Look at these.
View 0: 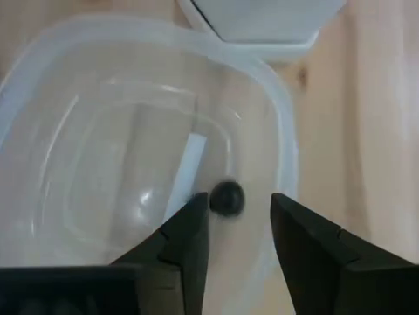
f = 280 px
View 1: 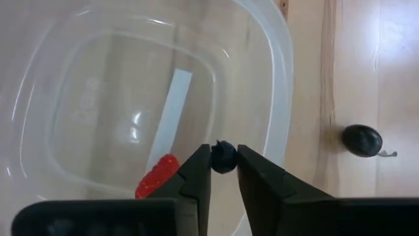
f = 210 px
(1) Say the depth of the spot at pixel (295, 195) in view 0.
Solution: 20.5 cm
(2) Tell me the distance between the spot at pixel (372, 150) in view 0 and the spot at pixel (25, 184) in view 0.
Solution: 25.3 cm
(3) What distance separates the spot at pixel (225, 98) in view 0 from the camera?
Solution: 21.7 cm
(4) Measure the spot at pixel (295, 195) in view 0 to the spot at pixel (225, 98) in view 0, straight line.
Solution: 8.9 cm
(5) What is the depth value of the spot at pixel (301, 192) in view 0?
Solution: 20.6 cm
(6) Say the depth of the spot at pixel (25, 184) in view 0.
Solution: 19.3 cm
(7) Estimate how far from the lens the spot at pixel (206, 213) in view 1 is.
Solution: 7.9 cm
